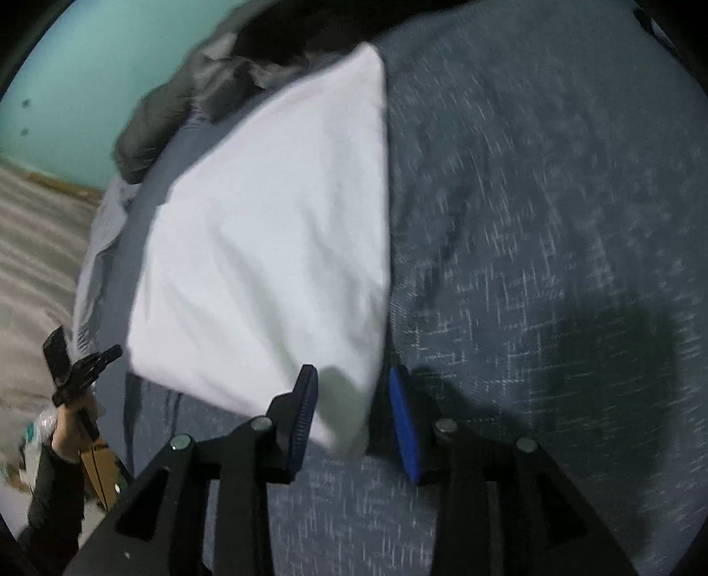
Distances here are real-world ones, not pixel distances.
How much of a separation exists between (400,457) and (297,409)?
2.56 inches

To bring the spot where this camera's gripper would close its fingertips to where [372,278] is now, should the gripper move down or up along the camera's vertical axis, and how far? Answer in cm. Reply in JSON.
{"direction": "up", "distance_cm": 5.0}

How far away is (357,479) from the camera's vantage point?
12.6 centimetres

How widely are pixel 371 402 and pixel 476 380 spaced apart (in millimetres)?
54

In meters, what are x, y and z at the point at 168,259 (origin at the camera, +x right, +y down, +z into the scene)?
(-0.267, -0.062, 0.324)

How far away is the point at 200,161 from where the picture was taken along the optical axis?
1.238 feet

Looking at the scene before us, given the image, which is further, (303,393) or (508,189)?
(508,189)

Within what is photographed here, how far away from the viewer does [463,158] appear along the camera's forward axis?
144 mm

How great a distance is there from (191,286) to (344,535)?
0.271 metres

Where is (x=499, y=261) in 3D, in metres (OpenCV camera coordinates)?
(0.075, -0.021, 0.122)

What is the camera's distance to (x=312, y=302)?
163 millimetres

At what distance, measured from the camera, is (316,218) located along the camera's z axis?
0.186 meters

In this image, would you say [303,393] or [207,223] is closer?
[303,393]

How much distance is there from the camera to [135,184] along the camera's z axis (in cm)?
90.4

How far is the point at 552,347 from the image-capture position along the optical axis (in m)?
0.096

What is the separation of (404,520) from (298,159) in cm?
26.8

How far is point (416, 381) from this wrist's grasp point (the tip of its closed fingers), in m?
0.031

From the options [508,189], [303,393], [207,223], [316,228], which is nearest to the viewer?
[303,393]

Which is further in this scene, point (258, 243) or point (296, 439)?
point (258, 243)

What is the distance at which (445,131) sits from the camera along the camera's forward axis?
15.4 centimetres

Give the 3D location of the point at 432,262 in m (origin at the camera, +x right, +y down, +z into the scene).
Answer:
(0.044, -0.022, 0.143)

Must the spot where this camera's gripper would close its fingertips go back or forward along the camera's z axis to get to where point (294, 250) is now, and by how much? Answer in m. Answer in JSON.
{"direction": "forward", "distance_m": 0.056}

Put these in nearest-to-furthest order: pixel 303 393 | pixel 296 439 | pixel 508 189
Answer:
1. pixel 296 439
2. pixel 303 393
3. pixel 508 189

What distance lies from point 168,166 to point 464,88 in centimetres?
84.6

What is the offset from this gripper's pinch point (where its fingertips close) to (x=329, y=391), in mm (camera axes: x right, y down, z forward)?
(-13, 10, 7)

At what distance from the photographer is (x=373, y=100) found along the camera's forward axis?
18.4 centimetres

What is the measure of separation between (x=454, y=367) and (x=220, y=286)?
20.0 centimetres
